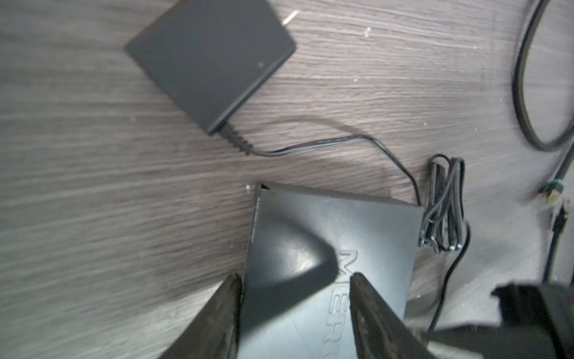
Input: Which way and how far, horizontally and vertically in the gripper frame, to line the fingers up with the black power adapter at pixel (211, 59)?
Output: Move the gripper 1.1 inches left and 3.5 inches up.
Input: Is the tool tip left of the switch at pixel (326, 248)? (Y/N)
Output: Y
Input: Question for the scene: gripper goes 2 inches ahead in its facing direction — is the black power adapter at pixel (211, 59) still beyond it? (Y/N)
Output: N
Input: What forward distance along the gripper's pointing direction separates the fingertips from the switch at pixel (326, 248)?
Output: 0.3 inches along the approach axis.
